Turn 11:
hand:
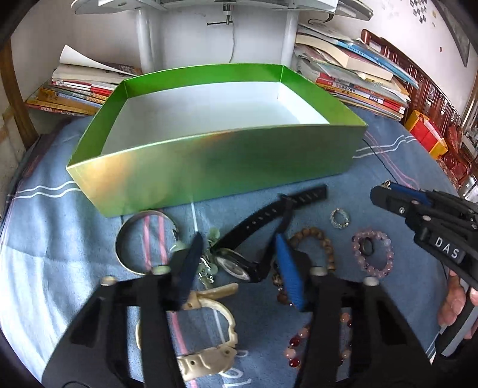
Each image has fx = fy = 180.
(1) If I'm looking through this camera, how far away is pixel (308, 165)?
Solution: 16.7 centimetres
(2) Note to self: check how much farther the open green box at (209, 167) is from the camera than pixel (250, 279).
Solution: 2.6 centimetres
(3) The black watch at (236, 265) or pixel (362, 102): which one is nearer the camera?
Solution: the black watch at (236, 265)
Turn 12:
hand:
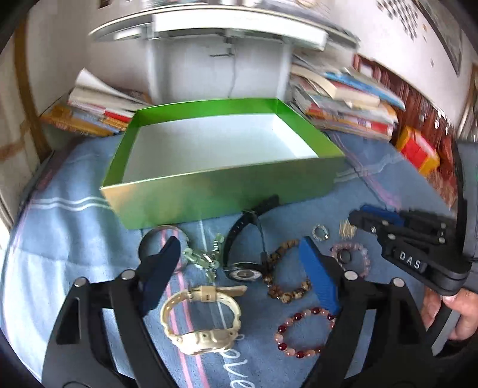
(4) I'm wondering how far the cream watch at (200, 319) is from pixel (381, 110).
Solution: 56.1 centimetres
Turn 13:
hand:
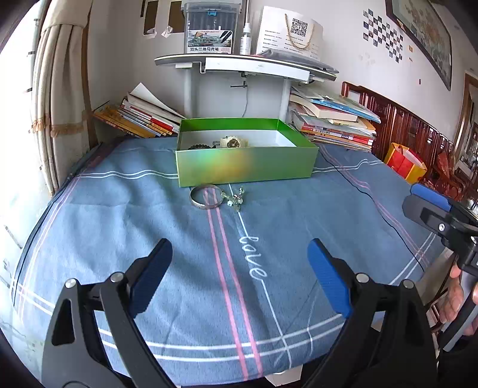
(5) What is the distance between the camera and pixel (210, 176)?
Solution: 32.2 centimetres
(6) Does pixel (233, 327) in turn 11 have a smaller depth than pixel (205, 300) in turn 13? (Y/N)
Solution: Y
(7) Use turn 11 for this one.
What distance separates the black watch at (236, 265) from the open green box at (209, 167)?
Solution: 7.2 centimetres
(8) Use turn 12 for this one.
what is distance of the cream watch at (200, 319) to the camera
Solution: 13.1 centimetres
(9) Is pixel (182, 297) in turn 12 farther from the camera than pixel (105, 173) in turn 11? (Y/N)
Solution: Y
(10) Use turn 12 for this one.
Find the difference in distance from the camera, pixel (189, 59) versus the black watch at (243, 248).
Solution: 20.9 centimetres
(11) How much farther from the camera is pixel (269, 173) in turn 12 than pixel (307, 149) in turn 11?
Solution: 3.4 centimetres
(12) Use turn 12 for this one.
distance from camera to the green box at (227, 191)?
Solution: 18.3 centimetres
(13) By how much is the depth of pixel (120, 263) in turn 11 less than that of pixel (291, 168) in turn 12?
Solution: 6.3 centimetres
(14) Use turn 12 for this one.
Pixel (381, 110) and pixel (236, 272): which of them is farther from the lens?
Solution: pixel (381, 110)
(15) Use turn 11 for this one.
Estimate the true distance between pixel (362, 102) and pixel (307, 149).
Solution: 33.7 centimetres
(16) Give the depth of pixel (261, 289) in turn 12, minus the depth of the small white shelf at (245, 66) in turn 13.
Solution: -17.3 centimetres
